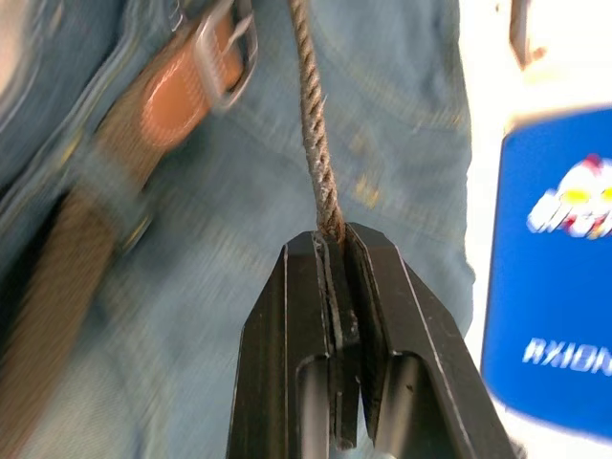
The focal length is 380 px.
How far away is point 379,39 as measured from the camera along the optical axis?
0.873ft

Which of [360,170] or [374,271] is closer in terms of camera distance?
[374,271]

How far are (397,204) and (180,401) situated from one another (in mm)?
174

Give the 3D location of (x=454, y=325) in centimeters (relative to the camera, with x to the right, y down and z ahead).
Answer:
(2.5, 1.6, 6.2)

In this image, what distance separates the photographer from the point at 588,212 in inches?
16.75

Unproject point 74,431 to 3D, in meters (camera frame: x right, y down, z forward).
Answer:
(-0.083, 0.073, 0.132)

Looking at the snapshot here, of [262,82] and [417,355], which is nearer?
[417,355]

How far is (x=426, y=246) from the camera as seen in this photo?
0.859 feet

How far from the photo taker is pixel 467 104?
12.06 inches

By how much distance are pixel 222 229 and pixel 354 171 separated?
9.9 centimetres

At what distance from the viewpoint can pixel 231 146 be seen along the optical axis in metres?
0.181

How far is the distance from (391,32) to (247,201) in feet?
0.598

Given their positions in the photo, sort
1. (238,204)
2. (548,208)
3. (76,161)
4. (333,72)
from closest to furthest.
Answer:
(76,161) → (238,204) → (333,72) → (548,208)

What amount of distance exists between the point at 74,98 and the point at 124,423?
0.120 m

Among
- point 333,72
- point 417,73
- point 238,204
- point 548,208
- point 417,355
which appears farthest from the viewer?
point 548,208

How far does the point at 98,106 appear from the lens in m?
0.119

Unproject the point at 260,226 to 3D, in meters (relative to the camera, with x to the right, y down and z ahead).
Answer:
(-0.023, 0.000, 0.192)

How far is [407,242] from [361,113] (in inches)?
3.61

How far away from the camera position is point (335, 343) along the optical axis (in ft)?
0.199

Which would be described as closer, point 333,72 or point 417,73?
point 333,72

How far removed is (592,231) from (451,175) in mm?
256

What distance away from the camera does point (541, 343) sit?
1.353 feet

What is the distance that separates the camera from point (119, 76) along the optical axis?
0.125m
